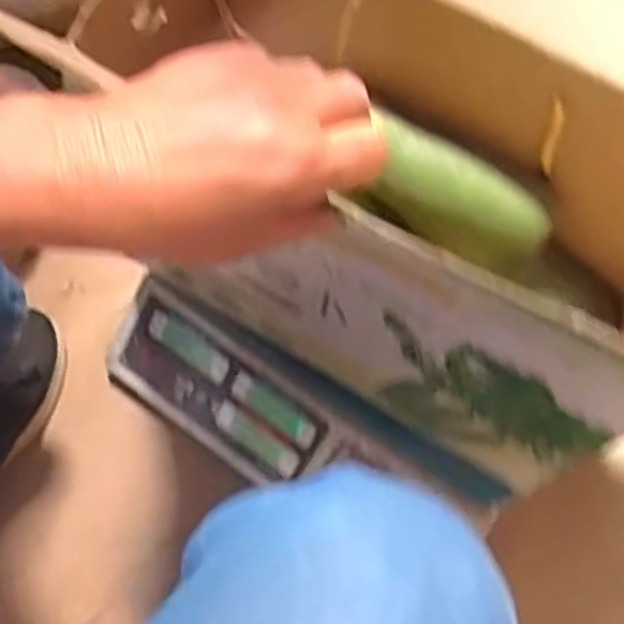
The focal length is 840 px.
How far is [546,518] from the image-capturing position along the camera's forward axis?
2.354 ft

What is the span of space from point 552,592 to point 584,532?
5.4 centimetres

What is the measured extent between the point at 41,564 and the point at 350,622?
51.3 centimetres

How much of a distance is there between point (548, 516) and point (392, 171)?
349 millimetres

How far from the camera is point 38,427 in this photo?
2.440 feet

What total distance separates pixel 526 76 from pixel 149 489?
45.5cm

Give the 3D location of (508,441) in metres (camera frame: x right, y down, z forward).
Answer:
(0.126, 0.081, 0.549)

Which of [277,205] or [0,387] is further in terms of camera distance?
[0,387]

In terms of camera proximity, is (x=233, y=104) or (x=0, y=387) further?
(x=0, y=387)

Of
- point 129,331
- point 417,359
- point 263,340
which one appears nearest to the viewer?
point 417,359

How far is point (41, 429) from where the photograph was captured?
74.6 centimetres

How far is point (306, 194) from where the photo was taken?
307 millimetres

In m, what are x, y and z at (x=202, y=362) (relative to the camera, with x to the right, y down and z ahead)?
(-0.089, 0.040, 0.699)

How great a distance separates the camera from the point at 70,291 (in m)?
0.776

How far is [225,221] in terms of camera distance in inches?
11.82

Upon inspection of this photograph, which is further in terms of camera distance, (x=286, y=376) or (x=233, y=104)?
(x=286, y=376)

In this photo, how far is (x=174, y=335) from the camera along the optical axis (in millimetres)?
700

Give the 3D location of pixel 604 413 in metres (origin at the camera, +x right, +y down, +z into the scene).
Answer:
(0.150, 0.051, 0.438)

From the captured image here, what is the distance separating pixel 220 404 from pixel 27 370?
158 millimetres

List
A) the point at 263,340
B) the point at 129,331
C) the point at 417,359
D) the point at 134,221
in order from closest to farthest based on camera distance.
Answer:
1. the point at 134,221
2. the point at 417,359
3. the point at 263,340
4. the point at 129,331

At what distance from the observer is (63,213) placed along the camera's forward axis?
275 mm

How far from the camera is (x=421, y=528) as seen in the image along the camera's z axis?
286 millimetres
